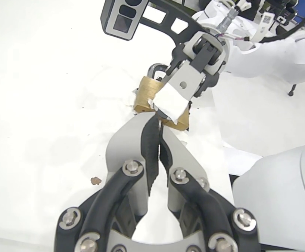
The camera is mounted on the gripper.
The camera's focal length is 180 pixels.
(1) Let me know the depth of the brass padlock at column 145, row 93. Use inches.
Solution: 5 in
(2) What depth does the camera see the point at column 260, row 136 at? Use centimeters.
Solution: 152 cm
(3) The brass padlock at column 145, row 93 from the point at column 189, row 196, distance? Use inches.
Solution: 3 in
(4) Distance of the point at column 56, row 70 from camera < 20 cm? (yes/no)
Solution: no
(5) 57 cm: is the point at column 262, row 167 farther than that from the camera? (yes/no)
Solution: no
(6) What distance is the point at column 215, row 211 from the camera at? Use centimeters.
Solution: 7 cm
